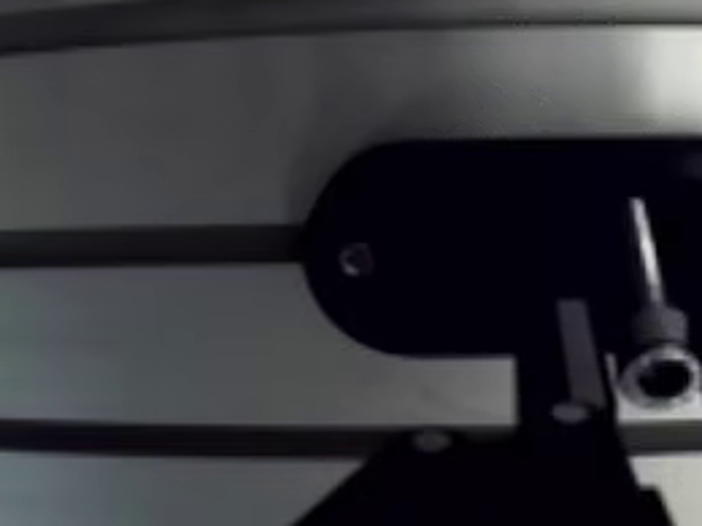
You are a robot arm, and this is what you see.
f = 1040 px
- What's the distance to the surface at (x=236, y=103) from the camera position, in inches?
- 8.5 in
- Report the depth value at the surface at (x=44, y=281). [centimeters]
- 23.7 cm
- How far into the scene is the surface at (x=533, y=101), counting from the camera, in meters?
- 0.207 m
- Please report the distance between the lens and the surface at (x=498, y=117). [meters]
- 0.210 m
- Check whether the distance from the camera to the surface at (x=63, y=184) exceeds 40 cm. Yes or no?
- no
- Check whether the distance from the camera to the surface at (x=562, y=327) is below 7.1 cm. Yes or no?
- no
